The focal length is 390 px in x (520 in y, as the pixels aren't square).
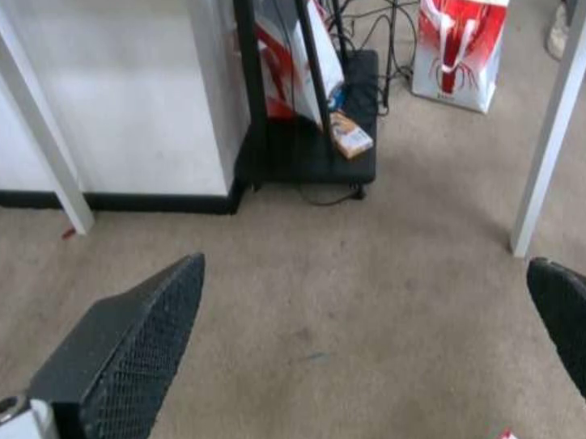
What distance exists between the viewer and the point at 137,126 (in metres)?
1.077

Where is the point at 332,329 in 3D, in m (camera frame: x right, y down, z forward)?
(0.091, 0.189, 0.885)

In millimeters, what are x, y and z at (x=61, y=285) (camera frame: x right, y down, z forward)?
(-591, 130, 1065)

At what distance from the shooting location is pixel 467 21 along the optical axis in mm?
1281

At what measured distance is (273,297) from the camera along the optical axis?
3.152 feet

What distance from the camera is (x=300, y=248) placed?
3.456 ft

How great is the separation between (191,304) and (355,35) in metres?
1.890

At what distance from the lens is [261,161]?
3.909 ft

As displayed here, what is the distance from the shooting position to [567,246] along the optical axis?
0.958 meters

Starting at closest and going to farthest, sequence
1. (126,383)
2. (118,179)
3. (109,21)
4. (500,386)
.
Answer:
(126,383)
(500,386)
(109,21)
(118,179)

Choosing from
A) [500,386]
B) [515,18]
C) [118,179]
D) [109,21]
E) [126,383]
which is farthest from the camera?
[515,18]

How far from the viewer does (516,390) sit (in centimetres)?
73.3

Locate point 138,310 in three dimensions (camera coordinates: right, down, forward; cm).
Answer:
(-3.3, 1.5, 8.8)

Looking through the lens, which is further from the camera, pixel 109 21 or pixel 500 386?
pixel 109 21

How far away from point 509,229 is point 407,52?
0.905 metres

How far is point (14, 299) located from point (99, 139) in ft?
1.214

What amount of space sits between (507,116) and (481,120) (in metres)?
0.100

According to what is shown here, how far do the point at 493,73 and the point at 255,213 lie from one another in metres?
0.953

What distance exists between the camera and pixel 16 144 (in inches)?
46.39

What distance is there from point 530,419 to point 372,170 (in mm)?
619

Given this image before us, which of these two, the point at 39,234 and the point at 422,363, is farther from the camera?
the point at 39,234

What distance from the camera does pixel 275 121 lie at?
1.308 meters
